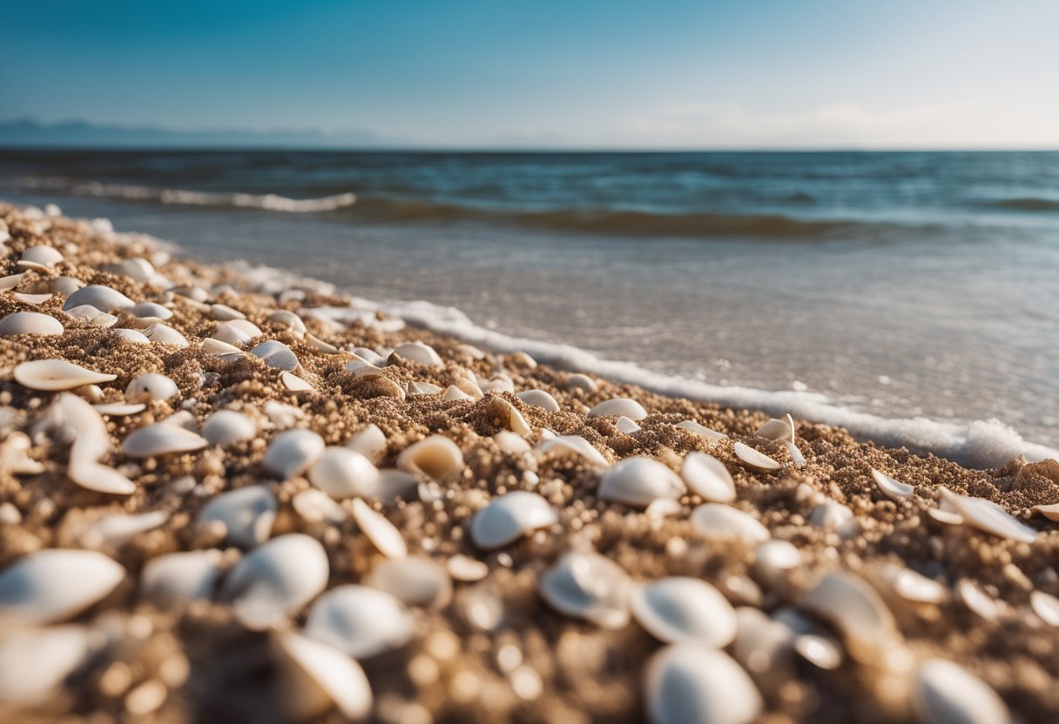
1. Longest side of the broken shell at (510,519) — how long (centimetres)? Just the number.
2.6
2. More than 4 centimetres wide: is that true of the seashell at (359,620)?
no
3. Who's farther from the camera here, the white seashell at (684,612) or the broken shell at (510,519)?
broken shell
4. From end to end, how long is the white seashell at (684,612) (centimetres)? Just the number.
2.8
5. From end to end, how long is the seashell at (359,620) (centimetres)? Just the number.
2.6
